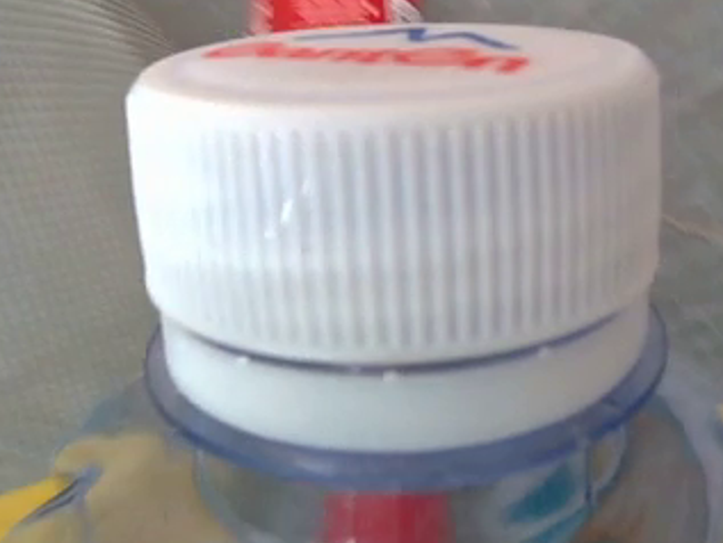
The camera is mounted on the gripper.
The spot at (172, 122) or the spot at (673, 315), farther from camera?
The spot at (673, 315).
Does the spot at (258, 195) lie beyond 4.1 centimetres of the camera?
Yes.
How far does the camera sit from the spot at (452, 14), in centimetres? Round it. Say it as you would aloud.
Thirty-five centimetres.
